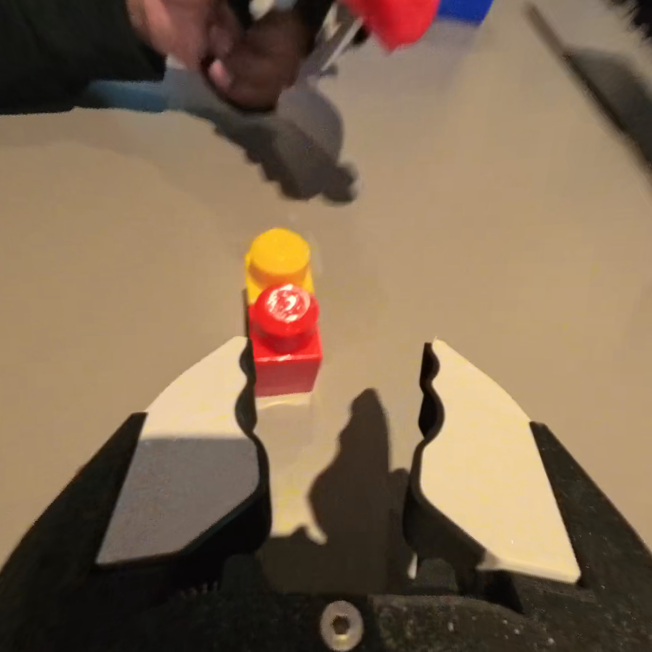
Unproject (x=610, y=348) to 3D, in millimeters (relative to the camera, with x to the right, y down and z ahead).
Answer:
(193, 17, 245)

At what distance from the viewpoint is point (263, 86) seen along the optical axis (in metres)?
0.269

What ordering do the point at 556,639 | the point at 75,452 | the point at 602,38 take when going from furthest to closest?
the point at 602,38, the point at 75,452, the point at 556,639

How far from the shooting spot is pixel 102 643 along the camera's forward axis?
1.80 inches

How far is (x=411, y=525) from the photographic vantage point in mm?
71

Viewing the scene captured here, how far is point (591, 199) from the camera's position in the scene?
1.108 feet

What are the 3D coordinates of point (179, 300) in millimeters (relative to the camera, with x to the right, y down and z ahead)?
(-83, -12, 218)

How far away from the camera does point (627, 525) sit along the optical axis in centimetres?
6.0

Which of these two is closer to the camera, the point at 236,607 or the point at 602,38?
the point at 236,607

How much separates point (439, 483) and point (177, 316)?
0.180 m

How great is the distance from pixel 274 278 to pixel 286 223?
0.105 m

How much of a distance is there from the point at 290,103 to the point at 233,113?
0.177 ft

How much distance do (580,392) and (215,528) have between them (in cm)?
23.9

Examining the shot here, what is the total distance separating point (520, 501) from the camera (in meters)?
0.064

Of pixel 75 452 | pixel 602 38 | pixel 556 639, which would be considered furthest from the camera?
pixel 602 38

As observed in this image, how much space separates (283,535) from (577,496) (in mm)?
128

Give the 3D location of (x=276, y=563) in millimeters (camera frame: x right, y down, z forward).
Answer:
(-21, 102, 150)

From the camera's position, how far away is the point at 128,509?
0.212 ft

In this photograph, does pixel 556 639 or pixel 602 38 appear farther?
pixel 602 38

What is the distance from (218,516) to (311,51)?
279 millimetres

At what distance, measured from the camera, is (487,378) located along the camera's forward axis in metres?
0.100

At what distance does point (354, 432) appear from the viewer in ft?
0.615
